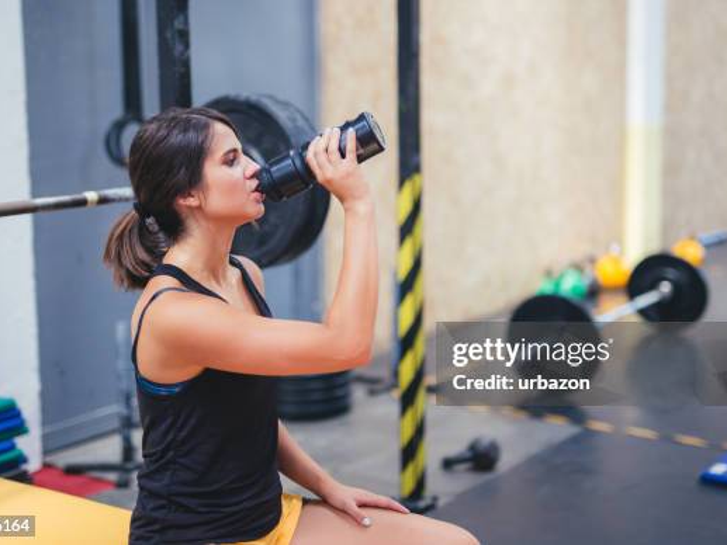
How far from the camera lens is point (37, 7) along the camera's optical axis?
3.06 m

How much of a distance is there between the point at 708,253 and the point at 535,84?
251 cm

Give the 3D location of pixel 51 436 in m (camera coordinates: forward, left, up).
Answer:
(3.22, 0.97, -0.51)

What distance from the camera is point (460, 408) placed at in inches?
146

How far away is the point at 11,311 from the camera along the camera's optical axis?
9.39 feet

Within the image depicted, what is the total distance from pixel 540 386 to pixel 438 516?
5.22ft

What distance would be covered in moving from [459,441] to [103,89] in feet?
5.28

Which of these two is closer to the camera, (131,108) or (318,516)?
(318,516)

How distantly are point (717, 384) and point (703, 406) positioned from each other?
33 centimetres

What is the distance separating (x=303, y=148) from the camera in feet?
4.71

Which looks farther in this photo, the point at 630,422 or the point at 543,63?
the point at 543,63

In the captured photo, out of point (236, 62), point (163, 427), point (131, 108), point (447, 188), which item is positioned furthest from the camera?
point (447, 188)

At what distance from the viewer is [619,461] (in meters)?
2.72

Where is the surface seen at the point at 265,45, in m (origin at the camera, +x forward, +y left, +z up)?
(3.89, 0.37, 0.86)

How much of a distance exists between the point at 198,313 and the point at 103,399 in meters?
2.20

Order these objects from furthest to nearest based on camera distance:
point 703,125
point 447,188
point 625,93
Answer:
point 703,125
point 625,93
point 447,188

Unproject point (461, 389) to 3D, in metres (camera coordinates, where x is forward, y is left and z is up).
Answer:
(3.87, -0.37, -0.44)

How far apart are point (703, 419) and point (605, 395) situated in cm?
40

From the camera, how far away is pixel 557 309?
12.2 feet

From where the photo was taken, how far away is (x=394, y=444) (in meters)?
3.34

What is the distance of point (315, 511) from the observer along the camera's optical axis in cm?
156

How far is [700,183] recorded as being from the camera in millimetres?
7766

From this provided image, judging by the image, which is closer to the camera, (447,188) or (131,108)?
(131,108)
